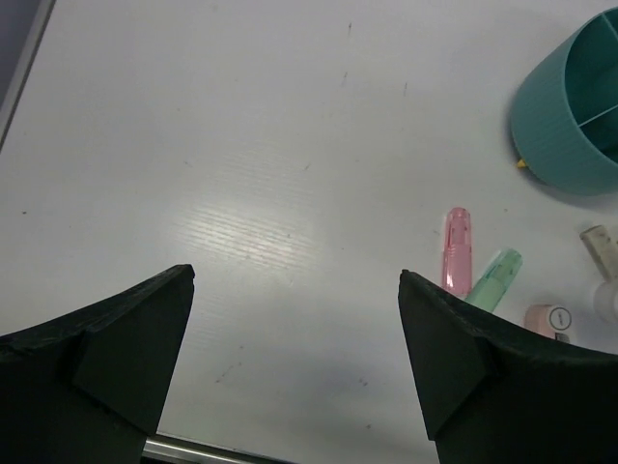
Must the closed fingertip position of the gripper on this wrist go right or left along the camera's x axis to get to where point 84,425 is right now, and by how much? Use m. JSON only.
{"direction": "left", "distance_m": 0.042}

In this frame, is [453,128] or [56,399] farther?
[453,128]

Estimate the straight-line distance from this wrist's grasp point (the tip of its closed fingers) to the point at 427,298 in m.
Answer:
0.056

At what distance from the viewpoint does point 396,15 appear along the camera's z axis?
15.78 inches

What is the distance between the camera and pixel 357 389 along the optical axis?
1.150ft

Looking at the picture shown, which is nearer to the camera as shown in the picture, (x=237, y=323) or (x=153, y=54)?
(x=237, y=323)

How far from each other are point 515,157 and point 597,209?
101 mm

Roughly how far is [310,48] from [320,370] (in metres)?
0.320

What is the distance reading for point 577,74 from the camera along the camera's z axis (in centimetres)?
34.6

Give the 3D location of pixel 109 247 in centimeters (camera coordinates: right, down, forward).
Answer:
(-18.6, 1.2, 35.2)

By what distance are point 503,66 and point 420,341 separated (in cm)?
39.5

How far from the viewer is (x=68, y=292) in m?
0.345

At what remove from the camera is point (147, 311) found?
0.358 ft

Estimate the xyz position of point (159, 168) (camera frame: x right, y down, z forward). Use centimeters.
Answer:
(-14.4, -6.4, 36.5)

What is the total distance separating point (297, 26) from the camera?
39.2 cm

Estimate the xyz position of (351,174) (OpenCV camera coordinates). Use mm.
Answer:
(43, -60, 376)

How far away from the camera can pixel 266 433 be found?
341 millimetres

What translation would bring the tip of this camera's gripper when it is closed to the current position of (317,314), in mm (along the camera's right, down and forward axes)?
(14, 58, 207)

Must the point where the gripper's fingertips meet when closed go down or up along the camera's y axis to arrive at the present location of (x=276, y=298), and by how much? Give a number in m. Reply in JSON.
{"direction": "down", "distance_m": 0.042}

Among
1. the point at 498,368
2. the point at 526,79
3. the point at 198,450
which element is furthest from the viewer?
the point at 526,79

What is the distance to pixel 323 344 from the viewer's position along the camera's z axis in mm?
354

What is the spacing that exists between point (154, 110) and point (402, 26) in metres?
0.271

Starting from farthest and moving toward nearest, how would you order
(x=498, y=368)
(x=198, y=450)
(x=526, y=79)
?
(x=526, y=79)
(x=198, y=450)
(x=498, y=368)

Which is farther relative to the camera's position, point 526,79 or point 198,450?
point 526,79

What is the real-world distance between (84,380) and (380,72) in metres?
0.390

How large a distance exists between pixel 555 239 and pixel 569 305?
6.7cm

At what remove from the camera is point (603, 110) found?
12.43 inches
